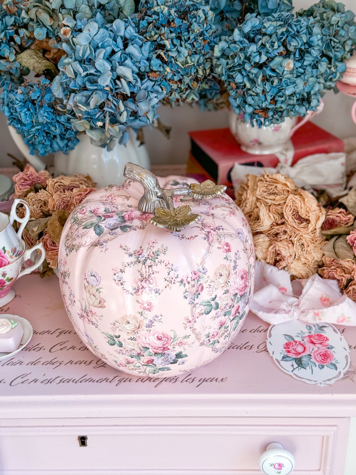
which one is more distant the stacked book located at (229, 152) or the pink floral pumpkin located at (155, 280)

the stacked book

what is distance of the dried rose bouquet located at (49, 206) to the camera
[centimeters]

92.9cm

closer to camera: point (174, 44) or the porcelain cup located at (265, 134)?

point (174, 44)

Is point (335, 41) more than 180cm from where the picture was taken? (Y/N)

N

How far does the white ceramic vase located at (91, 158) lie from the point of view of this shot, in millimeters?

1015mm

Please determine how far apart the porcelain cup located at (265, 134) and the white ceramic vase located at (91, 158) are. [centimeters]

26.2cm

